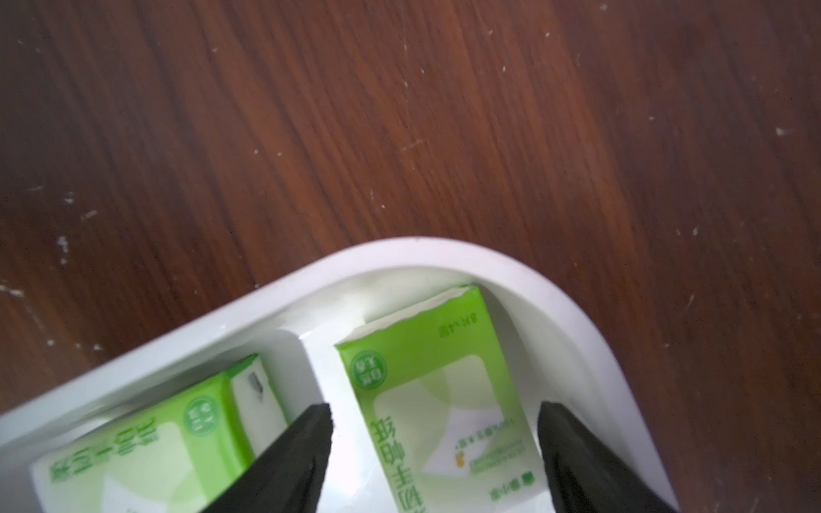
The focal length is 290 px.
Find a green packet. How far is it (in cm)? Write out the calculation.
Pixel: (429, 375)
Endpoints: (371, 439), (514, 386)
Span in pixels = sqrt((514 - 371)**2 + (439 - 386)**2) = 153 px
Physical span ~ 5.3 cm
Distance from the camera = focal length * physical span / span in pixels = 290 * 5.3 / 153 = 10.0 cm
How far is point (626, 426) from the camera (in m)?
0.071
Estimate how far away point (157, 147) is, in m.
0.126
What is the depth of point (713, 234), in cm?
13.2
